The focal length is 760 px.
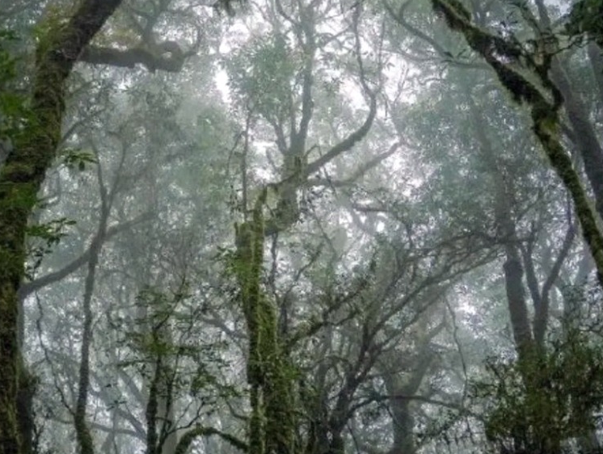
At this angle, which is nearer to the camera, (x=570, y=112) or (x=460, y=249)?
(x=570, y=112)

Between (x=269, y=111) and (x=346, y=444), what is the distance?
9.38 metres

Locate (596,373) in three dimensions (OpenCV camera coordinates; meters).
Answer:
(3.33, 1.66, 8.66)

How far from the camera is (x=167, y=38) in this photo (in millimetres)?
22724

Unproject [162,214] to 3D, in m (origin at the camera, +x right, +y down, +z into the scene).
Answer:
(-4.45, -0.40, 24.10)

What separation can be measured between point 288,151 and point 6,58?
14830mm

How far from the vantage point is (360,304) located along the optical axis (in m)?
14.0

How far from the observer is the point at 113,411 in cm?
2855

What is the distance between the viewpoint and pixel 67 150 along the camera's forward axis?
6059 mm

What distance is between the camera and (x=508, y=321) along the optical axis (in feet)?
89.4

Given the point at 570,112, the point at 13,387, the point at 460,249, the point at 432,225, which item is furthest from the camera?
the point at 432,225

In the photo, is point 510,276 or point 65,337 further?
point 65,337

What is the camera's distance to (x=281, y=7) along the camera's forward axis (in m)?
22.1

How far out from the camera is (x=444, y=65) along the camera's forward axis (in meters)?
22.7

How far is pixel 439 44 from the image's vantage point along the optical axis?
80.0 ft

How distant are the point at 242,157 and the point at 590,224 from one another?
6014 mm

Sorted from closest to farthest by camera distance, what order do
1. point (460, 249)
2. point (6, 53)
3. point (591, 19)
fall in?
1. point (6, 53)
2. point (591, 19)
3. point (460, 249)

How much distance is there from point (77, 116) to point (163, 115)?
2.52m

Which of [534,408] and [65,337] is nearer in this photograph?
[534,408]

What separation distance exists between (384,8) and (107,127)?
9.18 m

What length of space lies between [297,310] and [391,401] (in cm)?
429

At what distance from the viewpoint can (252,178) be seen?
63.3 feet

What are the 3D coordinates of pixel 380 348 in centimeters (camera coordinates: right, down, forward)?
(131, 202, 1254)
